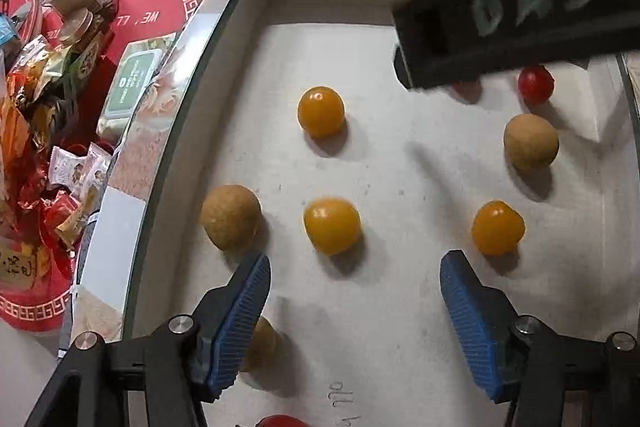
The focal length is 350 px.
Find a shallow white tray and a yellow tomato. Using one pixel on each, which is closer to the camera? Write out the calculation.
Shallow white tray: at (240, 20), depth ≈ 16.7 cm
Yellow tomato: at (332, 224), depth ≈ 12.8 cm
Compare the depths: 12.8 < 16.7
Closer: yellow tomato
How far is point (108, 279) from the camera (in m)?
0.145
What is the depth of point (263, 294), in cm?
10.8
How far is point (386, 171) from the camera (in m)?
0.152
